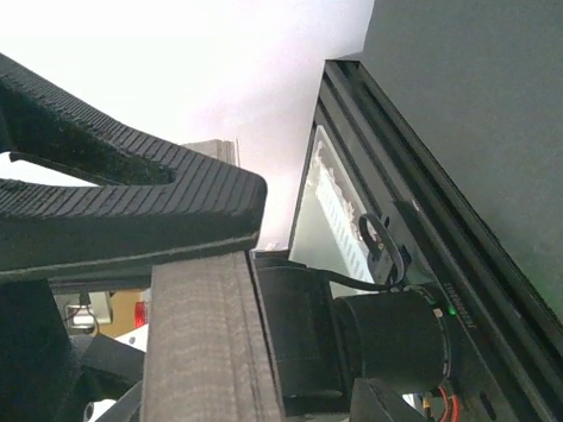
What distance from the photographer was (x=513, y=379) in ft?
0.779

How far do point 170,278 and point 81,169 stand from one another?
1.47 inches

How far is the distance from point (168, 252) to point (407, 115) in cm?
30.5

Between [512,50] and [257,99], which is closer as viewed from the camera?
[512,50]

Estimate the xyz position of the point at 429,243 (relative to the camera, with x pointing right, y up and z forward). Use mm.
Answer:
(96, -21, 311)

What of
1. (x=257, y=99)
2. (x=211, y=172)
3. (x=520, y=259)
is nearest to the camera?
(x=211, y=172)

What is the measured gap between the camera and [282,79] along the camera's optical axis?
1.668ft

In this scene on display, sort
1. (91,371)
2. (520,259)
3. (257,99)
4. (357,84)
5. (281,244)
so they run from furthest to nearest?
(281,244), (257,99), (357,84), (520,259), (91,371)

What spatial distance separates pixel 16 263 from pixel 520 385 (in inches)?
9.66

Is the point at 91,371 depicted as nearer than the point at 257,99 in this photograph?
Yes

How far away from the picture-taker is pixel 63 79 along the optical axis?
467 millimetres

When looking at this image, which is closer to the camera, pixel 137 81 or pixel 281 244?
pixel 137 81

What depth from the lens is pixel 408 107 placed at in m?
0.343

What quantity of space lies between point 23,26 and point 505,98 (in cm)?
41.2

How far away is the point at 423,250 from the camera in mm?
307

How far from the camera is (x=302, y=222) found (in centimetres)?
59.9

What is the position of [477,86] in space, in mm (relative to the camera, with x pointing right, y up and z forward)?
(108, 68, 268)

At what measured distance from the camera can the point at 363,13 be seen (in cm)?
47.0

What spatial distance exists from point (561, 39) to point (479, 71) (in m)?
0.056

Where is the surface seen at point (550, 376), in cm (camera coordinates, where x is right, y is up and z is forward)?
(12.9, -8.0, 22.7)

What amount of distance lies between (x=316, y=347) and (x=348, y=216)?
0.227 m

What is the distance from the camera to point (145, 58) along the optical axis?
468 millimetres

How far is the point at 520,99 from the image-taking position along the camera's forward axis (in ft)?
0.779
